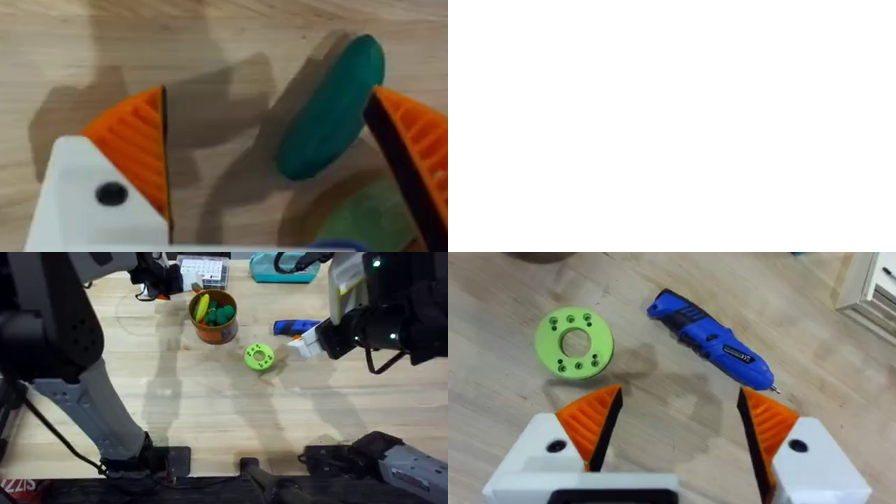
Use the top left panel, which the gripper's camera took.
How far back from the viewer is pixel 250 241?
0.262 metres

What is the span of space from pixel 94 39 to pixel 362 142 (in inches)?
7.06

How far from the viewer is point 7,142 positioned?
0.190m

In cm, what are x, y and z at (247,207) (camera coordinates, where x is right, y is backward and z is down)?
(1.3, -25.5, 4.8)

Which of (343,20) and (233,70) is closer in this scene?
(233,70)

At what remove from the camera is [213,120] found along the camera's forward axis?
0.766 feet

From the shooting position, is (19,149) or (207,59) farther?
(207,59)

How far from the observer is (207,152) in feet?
0.775

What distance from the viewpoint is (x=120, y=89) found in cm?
20.8

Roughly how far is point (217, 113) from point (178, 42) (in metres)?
0.045

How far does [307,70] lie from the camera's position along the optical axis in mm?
251

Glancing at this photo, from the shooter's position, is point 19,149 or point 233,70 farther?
point 233,70

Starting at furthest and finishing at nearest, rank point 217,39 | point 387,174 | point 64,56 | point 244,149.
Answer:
point 387,174, point 244,149, point 217,39, point 64,56

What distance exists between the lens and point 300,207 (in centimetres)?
27.1

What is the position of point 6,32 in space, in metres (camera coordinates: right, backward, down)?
(-0.101, -0.180, -0.044)

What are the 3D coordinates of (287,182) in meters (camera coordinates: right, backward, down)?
(0.037, -0.263, 0.034)

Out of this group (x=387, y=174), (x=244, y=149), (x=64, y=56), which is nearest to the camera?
(x=64, y=56)

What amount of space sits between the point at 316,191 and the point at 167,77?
123mm

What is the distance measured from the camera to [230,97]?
0.235 m

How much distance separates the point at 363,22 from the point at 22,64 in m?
0.195

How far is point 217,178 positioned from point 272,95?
0.058 meters

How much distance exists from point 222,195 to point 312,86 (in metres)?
0.084

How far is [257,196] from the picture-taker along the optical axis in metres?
0.256
